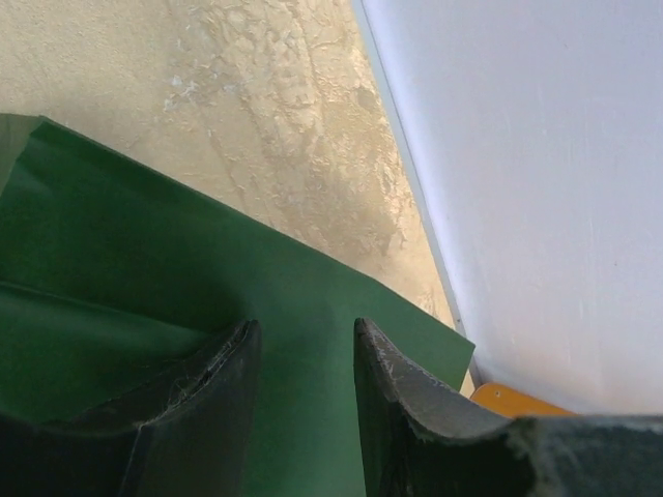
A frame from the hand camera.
Of point (472, 145) and point (205, 181), the camera is closer to point (205, 181).
The segment joining point (32, 194) and point (319, 240) has a length of 7.0 inches.
Seen from the camera, point (515, 196) lies at a depth of 12.1 inches.
